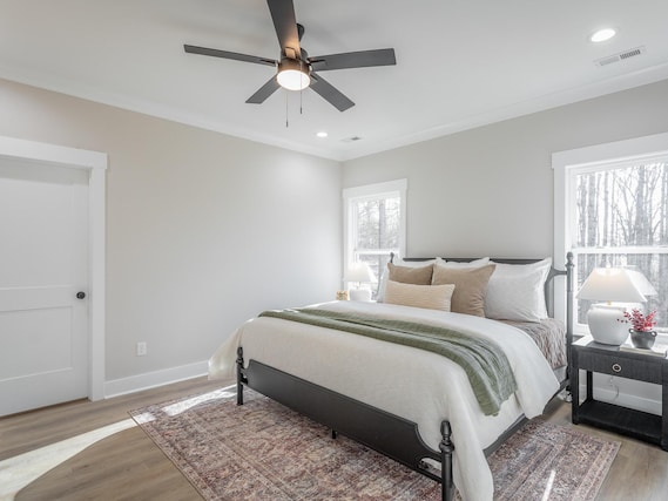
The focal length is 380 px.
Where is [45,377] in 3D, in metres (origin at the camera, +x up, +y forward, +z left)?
(-1.06, 3.19, 2.41)

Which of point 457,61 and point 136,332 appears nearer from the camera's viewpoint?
point 457,61

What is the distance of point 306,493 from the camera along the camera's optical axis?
2023 mm

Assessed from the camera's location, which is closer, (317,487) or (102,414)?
(317,487)

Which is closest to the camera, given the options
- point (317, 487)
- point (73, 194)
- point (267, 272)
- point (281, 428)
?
point (317, 487)

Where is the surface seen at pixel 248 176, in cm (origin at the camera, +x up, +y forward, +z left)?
(85, 437, 98)

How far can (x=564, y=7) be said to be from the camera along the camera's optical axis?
214cm

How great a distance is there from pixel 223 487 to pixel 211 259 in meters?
2.43

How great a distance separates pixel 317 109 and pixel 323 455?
117 inches

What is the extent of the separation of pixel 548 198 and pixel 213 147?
11.0ft

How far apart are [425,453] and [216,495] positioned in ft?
3.68

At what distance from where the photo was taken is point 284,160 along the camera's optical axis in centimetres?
473

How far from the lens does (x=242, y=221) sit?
14.2 feet

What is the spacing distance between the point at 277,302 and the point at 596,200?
3.43 metres

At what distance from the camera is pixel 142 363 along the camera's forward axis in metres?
3.60

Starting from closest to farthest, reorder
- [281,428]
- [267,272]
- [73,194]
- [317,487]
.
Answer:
1. [317,487]
2. [281,428]
3. [73,194]
4. [267,272]

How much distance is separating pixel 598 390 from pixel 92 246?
14.7ft

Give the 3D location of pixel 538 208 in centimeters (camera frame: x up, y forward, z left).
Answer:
(39, 349, -188)

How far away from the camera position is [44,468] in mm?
2266

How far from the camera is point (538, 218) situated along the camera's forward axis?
3490 mm

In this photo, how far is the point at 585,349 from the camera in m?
2.74

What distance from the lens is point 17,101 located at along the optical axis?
2.97 metres

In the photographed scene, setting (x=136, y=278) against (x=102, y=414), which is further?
(x=136, y=278)
